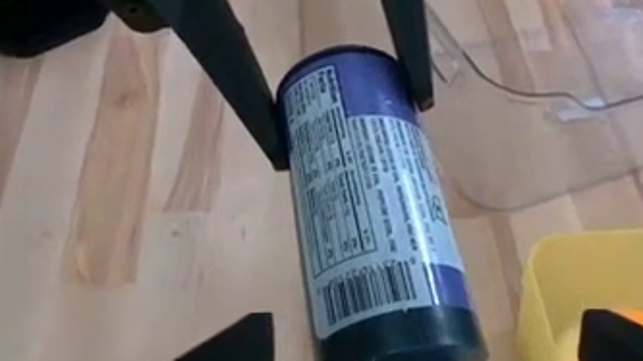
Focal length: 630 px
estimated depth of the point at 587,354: 10 centimetres
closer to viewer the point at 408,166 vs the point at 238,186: the point at 408,166
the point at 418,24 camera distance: 14 centimetres
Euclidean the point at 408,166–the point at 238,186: 28 centimetres
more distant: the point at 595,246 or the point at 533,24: the point at 533,24
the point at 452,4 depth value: 51 centimetres
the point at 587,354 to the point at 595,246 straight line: 21 centimetres
